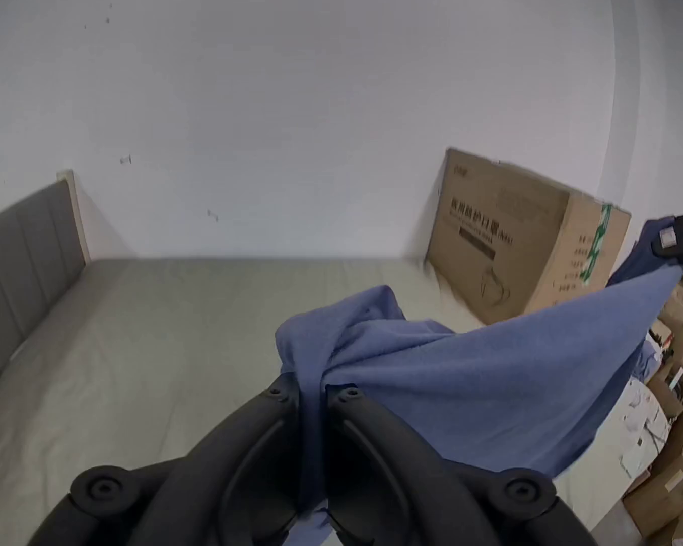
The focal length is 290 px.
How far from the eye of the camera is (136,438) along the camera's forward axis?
0.397m

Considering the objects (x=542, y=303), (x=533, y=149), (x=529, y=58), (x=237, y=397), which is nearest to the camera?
(x=237, y=397)

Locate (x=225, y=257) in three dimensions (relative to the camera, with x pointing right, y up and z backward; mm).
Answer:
(-451, 56, -1057)

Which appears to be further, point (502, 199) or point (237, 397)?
point (502, 199)

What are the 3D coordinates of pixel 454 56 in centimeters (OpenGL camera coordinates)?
(47.6, 84.8, -86.7)

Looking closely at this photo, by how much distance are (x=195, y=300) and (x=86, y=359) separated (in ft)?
1.238

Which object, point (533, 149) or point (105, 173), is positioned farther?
point (533, 149)

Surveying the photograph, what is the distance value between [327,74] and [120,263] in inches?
41.58

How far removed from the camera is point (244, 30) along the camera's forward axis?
67.2 cm

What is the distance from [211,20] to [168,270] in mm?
905

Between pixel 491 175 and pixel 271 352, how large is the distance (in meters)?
0.877

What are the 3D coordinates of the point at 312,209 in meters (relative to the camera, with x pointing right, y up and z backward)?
(-0.109, 0.242, -1.069)

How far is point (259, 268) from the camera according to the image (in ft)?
3.324

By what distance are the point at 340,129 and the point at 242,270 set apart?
62.4cm

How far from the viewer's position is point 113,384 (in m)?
0.480

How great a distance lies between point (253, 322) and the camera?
2.493ft

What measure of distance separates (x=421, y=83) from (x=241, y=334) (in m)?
1.070

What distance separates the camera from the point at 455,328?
33.65 inches

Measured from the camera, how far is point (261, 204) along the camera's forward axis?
1008mm

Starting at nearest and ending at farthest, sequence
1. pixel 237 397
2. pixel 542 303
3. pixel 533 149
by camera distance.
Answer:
pixel 237 397
pixel 542 303
pixel 533 149

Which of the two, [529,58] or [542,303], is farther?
[529,58]

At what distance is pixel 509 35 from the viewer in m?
0.839

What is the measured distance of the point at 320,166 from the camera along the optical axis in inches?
39.06
